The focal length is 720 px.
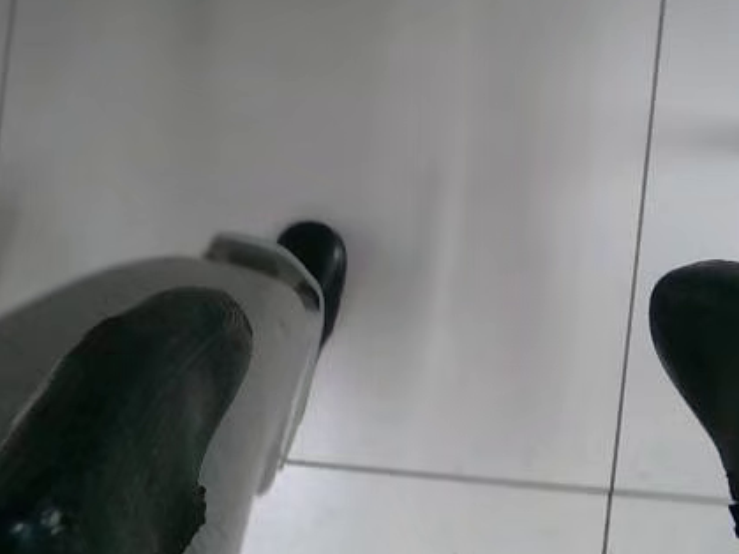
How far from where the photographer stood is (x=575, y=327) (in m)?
0.624

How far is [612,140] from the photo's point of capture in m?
0.610

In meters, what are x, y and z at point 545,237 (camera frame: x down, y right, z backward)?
(-0.035, 0.154, -0.615)

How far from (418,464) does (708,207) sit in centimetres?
33.7

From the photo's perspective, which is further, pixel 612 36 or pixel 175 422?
pixel 612 36

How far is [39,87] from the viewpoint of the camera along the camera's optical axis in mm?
602

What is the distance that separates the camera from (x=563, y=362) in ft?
2.052

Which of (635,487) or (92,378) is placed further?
(635,487)

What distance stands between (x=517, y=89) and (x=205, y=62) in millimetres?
268

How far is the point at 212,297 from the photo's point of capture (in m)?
0.100

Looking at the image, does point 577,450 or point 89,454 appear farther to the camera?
point 577,450

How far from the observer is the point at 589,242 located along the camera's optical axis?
61.6cm

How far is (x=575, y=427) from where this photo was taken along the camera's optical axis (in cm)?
63.0

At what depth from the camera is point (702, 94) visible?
60.6 cm

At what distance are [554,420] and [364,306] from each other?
195 millimetres

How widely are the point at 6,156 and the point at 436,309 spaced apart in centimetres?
38.7

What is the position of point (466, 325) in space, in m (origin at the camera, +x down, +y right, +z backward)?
(0.041, 0.085, -0.621)

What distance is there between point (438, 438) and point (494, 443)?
0.163 ft

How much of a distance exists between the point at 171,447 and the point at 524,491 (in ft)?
1.998

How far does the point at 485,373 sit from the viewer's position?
625 millimetres

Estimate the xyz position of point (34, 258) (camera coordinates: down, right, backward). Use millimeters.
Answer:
(-16, -282, -610)
